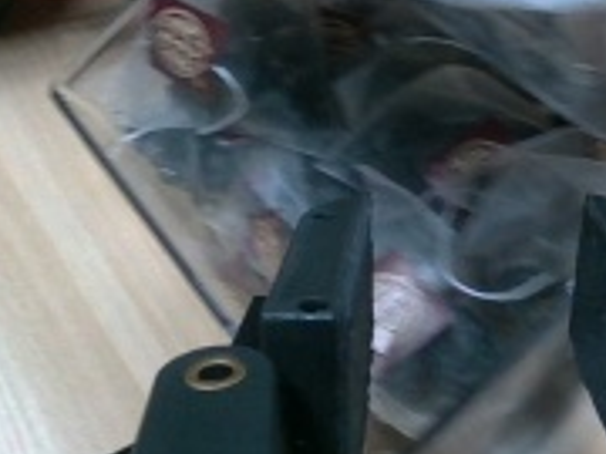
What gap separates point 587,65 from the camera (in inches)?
3.52

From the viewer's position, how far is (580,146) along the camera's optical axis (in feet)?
0.399

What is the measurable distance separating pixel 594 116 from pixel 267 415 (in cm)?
6.2

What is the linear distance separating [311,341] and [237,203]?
10.3cm

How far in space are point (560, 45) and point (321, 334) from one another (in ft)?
0.162

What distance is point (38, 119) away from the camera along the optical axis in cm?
29.7

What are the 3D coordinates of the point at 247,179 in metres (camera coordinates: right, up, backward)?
(-0.012, 0.011, -0.173)

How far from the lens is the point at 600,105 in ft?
0.306

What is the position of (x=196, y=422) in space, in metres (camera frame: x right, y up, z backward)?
(-0.009, -0.017, -0.066)

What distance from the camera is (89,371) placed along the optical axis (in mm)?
224

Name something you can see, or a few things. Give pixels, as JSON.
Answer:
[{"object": "clear wall", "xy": [173, 186]}]

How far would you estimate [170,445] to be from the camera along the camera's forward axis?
0.207 ft

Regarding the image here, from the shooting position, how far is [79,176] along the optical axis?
276 mm

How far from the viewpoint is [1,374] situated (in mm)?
225

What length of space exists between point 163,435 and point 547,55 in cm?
6.8
